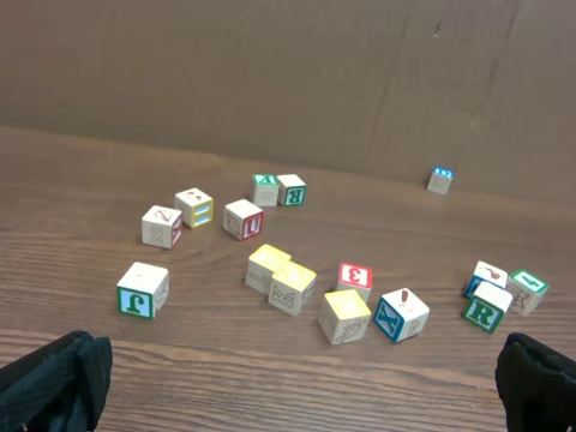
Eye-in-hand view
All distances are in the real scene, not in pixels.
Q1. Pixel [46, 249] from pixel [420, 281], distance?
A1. 37.1 centimeters

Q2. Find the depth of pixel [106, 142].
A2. 59.0 centimeters

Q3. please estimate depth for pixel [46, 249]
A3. 36.3 centimeters

